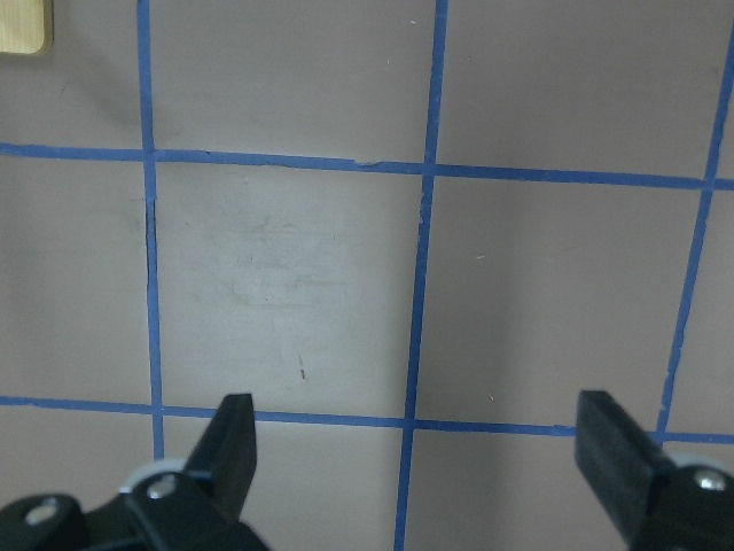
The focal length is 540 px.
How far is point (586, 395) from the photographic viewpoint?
5.51 inches

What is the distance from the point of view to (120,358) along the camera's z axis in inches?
19.44

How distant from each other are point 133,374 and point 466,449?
0.32 meters

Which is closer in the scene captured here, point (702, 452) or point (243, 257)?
point (243, 257)

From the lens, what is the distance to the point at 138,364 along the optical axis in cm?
49.5

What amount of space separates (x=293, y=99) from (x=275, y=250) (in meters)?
0.13

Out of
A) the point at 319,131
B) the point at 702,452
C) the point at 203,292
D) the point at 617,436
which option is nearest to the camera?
the point at 617,436

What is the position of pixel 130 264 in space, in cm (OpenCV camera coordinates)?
(-21.8, -0.8, 47.4)

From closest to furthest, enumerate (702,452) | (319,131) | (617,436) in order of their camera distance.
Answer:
1. (617,436)
2. (319,131)
3. (702,452)

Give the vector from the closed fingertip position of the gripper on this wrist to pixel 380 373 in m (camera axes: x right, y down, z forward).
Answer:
(-0.008, 0.054, 0.336)

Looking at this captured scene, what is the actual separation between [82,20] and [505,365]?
46.2 cm

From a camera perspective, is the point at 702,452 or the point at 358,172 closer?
the point at 358,172

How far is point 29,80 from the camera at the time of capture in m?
0.44

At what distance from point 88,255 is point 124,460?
0.662 feet

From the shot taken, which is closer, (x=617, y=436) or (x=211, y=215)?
(x=617, y=436)

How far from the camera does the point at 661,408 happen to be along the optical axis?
0.50 meters

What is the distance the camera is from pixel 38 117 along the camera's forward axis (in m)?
0.45

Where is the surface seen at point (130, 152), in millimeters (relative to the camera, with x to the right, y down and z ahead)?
(-208, -103, 453)

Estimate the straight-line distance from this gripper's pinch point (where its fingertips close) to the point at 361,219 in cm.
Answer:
31.8

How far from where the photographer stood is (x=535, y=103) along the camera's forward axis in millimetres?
443

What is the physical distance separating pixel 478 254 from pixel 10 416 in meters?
0.46

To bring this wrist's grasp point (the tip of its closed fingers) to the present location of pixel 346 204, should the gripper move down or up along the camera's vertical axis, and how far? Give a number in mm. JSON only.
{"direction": "up", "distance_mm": 98}

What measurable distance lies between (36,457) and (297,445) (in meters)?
0.25

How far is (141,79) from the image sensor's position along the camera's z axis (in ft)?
1.45

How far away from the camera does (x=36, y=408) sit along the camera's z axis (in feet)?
1.66

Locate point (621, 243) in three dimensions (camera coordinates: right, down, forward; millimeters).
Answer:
(213, -26, 467)

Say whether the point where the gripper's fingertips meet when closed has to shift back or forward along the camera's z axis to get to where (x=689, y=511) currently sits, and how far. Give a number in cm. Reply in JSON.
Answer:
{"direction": "back", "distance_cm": 6.9}
